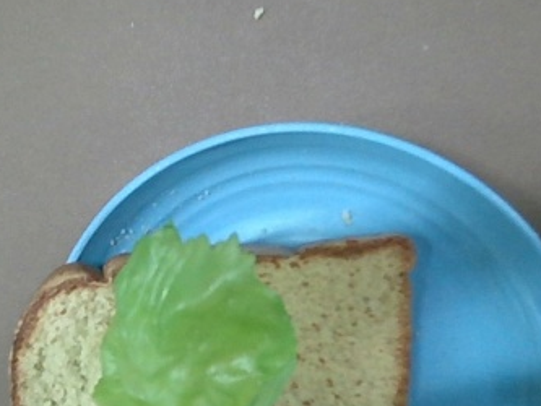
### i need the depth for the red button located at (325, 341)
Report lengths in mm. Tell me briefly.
I can't find the red button in this picture.

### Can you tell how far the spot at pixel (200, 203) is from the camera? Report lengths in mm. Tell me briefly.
The spot at pixel (200, 203) lies at roughly 236mm from the camera.

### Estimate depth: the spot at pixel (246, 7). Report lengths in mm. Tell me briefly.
The distance between the lens and the spot at pixel (246, 7) is 241mm.

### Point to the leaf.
(184, 361)

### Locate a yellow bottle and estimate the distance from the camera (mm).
I can't find the yellow bottle in this picture.

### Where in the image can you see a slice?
(335, 380)

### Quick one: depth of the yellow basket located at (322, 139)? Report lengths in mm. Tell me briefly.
I don't see the yellow basket anywhere in the frame.

